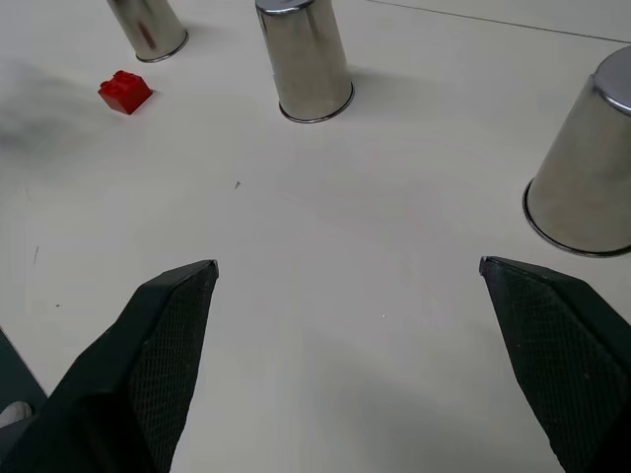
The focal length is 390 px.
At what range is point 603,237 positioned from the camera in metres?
0.19

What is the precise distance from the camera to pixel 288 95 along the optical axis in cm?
28.1

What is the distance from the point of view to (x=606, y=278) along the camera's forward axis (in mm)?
192

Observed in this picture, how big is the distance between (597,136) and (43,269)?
33.1cm

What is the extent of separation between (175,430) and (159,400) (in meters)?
0.01

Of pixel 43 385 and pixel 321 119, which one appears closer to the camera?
pixel 43 385

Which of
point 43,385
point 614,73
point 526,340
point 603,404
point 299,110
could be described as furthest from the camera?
point 299,110

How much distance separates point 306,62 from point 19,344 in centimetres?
25.8

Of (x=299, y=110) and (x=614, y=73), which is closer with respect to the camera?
(x=614, y=73)

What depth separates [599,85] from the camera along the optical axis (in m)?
0.15

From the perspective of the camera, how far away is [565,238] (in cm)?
20.1

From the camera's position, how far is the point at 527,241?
21.1 centimetres

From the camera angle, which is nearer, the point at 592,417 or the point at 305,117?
the point at 592,417

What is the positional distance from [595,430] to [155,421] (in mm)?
72

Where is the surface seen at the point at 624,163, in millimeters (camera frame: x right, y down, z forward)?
(127, -30, 156)

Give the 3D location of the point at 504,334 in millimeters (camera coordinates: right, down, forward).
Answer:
(46, 24, 92)

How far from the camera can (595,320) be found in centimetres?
6.6

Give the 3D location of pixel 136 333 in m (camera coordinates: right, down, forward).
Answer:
(-0.029, 0.016, 0.064)

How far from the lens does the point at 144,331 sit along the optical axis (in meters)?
0.06

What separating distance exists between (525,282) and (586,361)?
0.071 ft

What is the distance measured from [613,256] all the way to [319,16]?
0.703ft

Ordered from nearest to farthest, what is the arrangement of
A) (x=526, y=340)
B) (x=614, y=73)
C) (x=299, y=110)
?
(x=526, y=340)
(x=614, y=73)
(x=299, y=110)

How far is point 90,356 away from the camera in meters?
0.06
